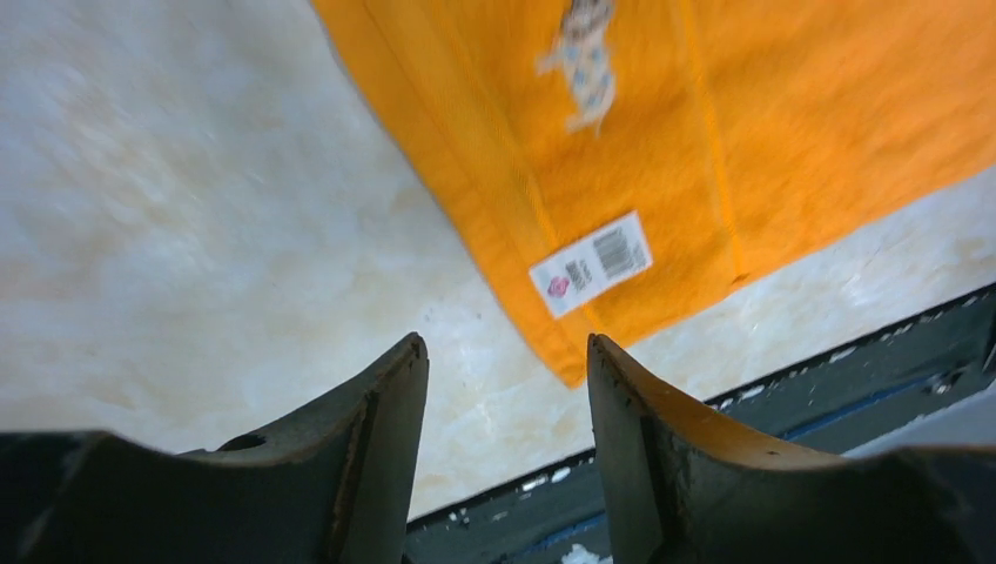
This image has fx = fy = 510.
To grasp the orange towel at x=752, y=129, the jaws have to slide right.
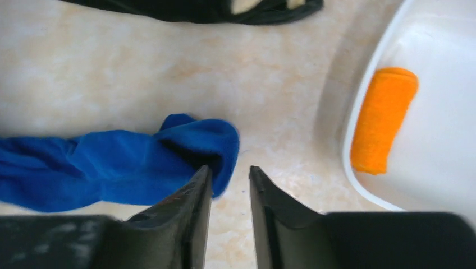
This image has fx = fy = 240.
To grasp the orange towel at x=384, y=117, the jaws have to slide right.
